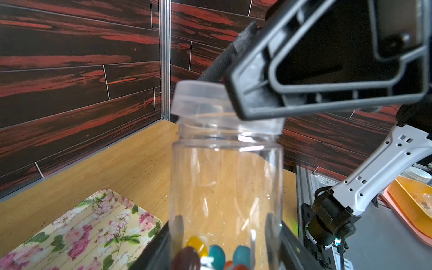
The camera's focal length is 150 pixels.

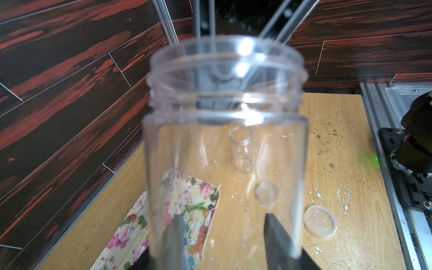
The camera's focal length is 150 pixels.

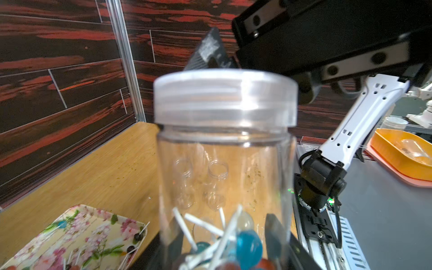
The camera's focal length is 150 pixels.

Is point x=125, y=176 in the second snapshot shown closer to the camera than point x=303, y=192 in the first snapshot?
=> yes
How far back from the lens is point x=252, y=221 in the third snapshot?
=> approx. 61 mm
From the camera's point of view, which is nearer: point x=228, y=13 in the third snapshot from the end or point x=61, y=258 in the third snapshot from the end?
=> point x=61, y=258 in the third snapshot from the end
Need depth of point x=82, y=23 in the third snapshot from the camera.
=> approx. 476 mm
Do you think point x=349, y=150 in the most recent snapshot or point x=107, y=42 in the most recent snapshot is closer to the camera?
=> point x=349, y=150 in the most recent snapshot
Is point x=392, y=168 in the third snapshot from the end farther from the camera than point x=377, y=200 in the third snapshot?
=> no
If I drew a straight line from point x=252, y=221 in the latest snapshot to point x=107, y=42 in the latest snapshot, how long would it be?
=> approx. 764 mm
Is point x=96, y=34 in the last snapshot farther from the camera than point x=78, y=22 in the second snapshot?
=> yes
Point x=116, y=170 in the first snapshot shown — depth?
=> approx. 483 mm
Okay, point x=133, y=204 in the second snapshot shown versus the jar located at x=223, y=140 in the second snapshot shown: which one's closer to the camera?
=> the jar located at x=223, y=140 in the second snapshot shown
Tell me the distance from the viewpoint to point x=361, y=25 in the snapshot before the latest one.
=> approx. 434 mm
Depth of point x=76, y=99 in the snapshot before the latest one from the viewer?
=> approx. 387 mm
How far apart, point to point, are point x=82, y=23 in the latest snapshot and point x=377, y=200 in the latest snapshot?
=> approx. 1041 mm
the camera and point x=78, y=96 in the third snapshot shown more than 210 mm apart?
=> yes
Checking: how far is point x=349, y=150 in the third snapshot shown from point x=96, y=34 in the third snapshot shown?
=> approx. 823 mm
